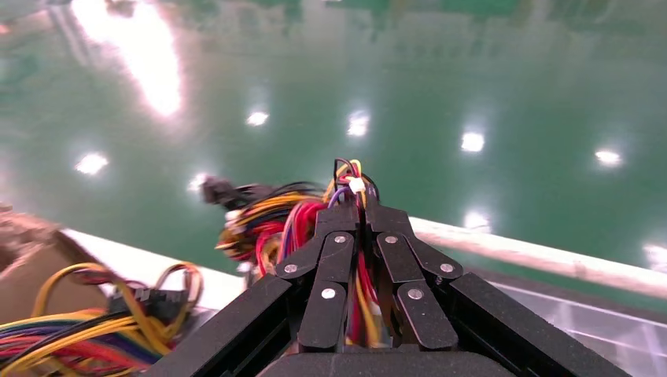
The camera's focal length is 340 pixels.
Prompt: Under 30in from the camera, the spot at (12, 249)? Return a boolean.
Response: True

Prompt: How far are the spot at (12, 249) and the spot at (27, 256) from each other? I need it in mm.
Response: 55mm

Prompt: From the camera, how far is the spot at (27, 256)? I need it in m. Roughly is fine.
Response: 0.26m

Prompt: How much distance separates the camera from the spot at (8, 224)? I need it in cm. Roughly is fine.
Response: 29cm

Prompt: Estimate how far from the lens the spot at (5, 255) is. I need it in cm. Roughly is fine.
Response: 31cm

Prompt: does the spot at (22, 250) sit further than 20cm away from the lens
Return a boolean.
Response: True

